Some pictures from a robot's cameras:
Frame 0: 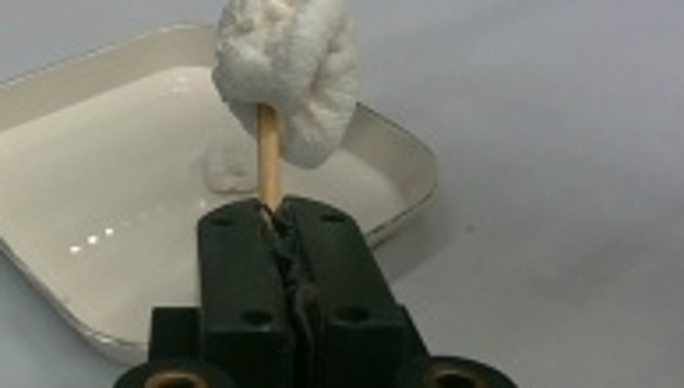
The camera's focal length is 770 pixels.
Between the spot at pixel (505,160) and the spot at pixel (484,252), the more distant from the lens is the spot at pixel (505,160).
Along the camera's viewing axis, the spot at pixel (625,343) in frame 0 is twenty-six centimetres out.
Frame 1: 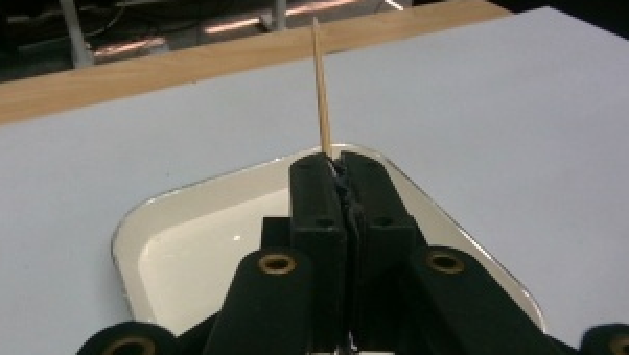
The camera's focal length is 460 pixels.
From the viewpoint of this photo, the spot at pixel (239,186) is twenty-four centimetres away.
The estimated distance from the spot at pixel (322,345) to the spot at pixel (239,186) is seventeen centimetres.
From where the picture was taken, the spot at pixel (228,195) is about twenty-four centimetres away.
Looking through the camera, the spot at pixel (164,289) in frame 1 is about twenty centimetres away.
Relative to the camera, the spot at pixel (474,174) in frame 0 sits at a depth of thirty-two centimetres.
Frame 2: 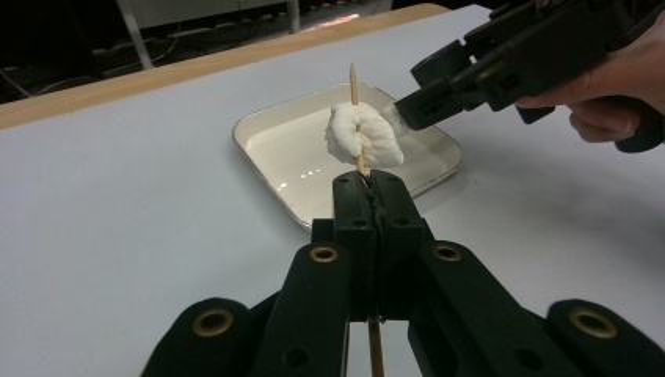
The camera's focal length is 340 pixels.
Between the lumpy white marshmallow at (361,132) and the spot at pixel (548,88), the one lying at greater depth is the spot at pixel (548,88).
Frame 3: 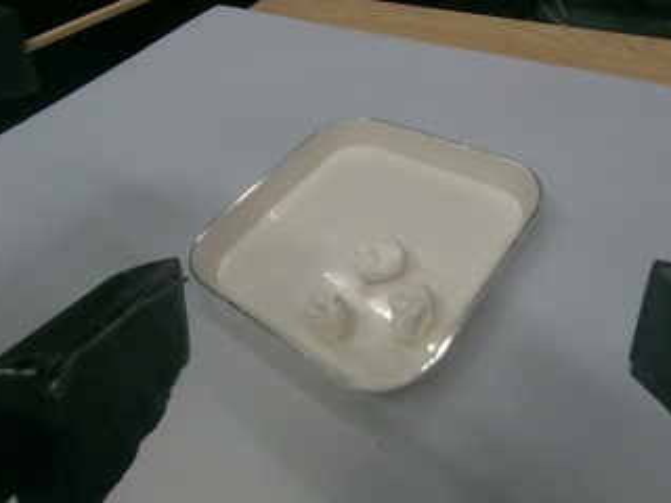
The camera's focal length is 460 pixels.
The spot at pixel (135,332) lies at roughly seven centimetres from the camera.
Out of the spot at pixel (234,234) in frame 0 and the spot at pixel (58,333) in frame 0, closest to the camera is the spot at pixel (234,234) in frame 0.
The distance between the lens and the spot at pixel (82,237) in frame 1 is twenty-two centimetres.
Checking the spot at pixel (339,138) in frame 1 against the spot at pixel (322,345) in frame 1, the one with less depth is the spot at pixel (322,345) in frame 1.
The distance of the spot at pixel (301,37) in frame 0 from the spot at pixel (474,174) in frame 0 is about twenty-three centimetres.
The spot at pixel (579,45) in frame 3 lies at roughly thirty-seven centimetres from the camera.
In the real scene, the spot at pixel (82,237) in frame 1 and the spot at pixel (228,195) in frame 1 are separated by eight centimetres, point to point.
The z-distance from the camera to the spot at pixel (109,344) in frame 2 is eighteen centimetres.
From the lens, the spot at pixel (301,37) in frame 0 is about nine centimetres away.
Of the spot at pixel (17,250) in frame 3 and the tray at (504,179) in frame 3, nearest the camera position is the tray at (504,179) in frame 3.
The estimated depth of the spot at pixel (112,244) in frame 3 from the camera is thirty centimetres.
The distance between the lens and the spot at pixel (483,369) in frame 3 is nineteen centimetres.
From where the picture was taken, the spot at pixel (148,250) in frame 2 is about twenty-two centimetres away.
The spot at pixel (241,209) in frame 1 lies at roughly twenty-four centimetres from the camera.
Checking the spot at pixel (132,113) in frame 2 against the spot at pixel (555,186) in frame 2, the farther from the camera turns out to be the spot at pixel (132,113) in frame 2.
